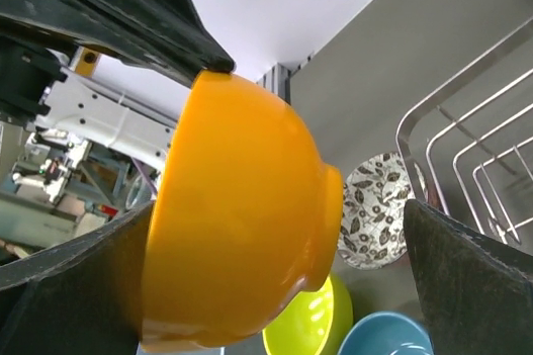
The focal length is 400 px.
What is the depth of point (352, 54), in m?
0.632
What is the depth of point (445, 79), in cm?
45.1
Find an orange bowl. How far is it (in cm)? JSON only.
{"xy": [244, 236], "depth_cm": 11.4}
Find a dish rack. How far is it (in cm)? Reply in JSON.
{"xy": [515, 145], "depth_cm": 35.1}
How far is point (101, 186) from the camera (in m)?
3.678
